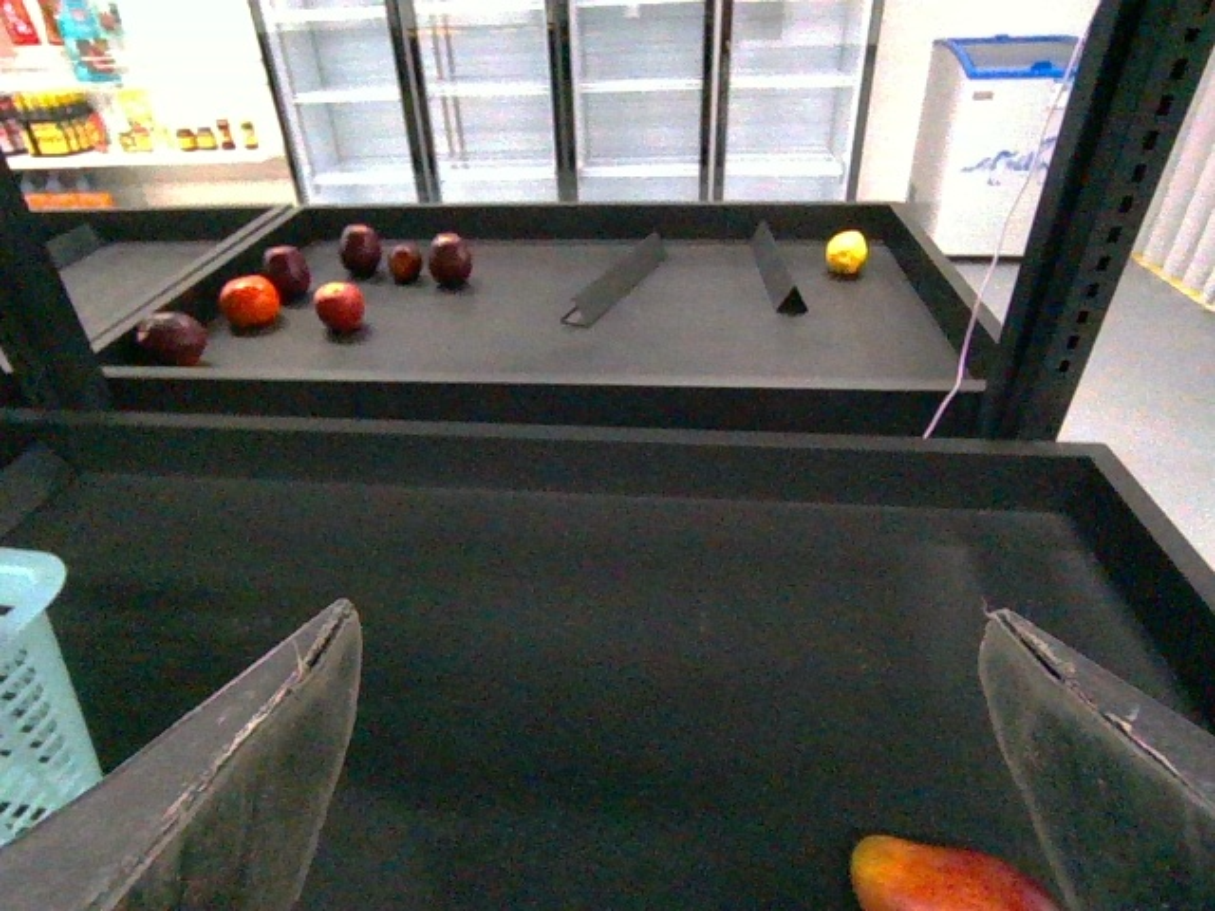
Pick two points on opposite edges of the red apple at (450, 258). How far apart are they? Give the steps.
Actual span ≈ 9.7 cm
Opposite edges: (450, 232), (450, 287)
Span in the image = 287 − 232 = 55 px
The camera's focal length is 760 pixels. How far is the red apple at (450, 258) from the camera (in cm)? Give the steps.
Depth = focal length × actual span / span in the image = 760 × 9.7 / 55 = 134.0 cm
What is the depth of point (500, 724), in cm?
57.6
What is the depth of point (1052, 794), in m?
0.086
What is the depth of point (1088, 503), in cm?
74.2
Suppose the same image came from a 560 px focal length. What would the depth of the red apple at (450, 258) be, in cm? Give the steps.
Depth = focal length × actual span / span in the image = 560 × 9.7 / 55 = 98.8 cm
